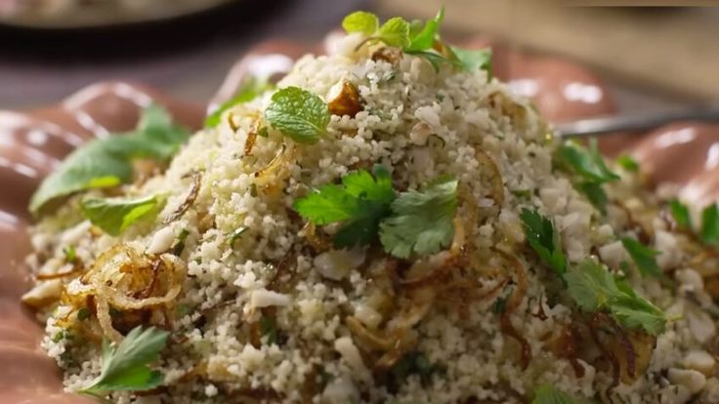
[request] From this vantage point, how far off is the chopped parsley flake at pixel (x=613, y=298)?
1) 404 millimeters
2) 236 millimeters
[reply] 1
[request] From this vantage point, how far off is the fresh herb sprig at pixel (x=384, y=213)?
1) 388 millimeters
2) 87 millimeters
3) 184 millimeters
4) 821 millimeters
[reply] 1
[request] From this vantage point, how far off is the mint leaf at pixel (x=111, y=158)?
1) 892 millimeters
2) 279 millimeters
3) 499 millimeters
4) 1595 millimeters
[reply] 3
[request] From this vantage point, how far off is the spot at (x=498, y=275)?
1) 123 millimeters
2) 219 millimeters
3) 388 millimeters
4) 689 millimeters
[reply] 3
